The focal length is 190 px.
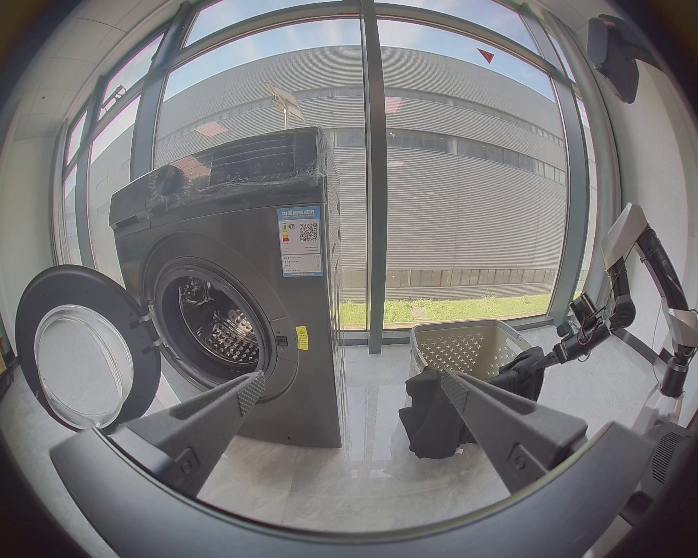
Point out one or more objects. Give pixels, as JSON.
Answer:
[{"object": "drum", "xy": [215, 327]}]

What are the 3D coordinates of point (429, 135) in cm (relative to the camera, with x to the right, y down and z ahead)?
(38.5, -67.4, 71.5)

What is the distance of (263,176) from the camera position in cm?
24.3

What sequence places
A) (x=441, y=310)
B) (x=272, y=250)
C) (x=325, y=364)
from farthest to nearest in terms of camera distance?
(x=441, y=310) → (x=325, y=364) → (x=272, y=250)

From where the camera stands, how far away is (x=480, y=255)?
0.919 metres

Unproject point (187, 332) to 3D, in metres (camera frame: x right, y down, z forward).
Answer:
(-0.462, 0.158, 0.427)

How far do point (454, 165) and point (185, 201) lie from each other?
1048 millimetres

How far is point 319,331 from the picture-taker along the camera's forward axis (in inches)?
13.08

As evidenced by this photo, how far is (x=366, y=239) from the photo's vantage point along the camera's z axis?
894 millimetres

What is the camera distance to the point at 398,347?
101.6 cm

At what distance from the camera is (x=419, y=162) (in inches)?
30.32

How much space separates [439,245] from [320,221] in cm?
82.0

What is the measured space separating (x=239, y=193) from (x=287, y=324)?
238 mm

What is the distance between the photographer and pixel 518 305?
1.026 meters

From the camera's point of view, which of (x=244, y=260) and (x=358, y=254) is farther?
(x=358, y=254)

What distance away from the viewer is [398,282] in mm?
981

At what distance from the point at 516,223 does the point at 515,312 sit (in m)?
0.631

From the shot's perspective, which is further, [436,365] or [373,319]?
[373,319]
